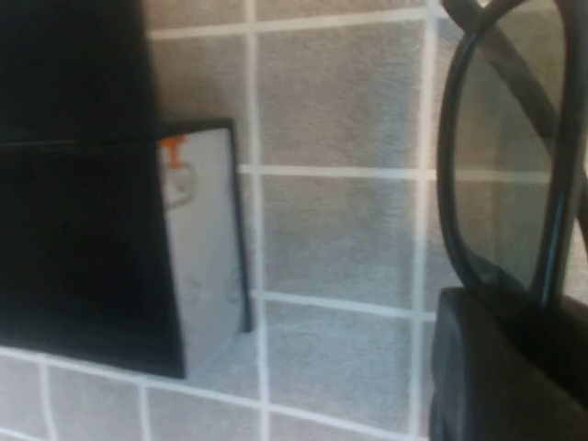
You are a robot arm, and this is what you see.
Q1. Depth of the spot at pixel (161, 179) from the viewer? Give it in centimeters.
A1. 13.8 cm

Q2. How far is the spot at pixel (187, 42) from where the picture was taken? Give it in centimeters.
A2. 16.3 cm

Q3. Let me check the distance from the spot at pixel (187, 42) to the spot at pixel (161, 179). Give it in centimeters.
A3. 4.9 cm

